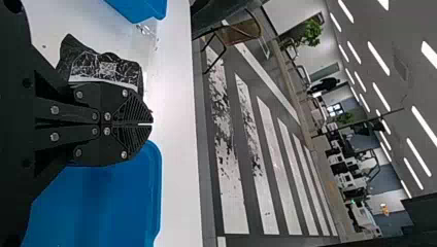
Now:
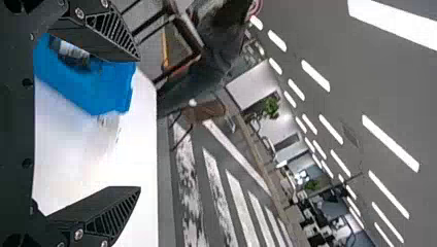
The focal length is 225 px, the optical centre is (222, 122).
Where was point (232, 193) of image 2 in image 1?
[262, 119]
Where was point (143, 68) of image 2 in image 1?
out of view
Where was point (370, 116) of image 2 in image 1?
[430, 44]
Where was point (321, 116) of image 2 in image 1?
[369, 44]
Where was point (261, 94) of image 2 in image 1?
[303, 14]
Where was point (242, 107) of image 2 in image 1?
[279, 32]
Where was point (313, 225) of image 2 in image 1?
[339, 155]
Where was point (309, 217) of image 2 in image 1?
[336, 147]
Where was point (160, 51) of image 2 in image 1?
out of view
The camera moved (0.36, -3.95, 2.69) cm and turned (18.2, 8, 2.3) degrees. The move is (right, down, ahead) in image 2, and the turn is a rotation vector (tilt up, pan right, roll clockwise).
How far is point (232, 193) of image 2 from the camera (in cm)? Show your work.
Match in image 1: (262, 119)
Lens distortion: small
Corrected for the turn = (262, 119) rotated by (-18.2, -8, -2.3) degrees = (232, 191)
Parallax in y = 191 - 193 = -2 px, too small to triangulate
Estimated depth ~ 345.1 cm
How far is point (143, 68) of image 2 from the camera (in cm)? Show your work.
Match in image 1: out of view, so can't triangulate
Estimated depth ~ 330.4 cm
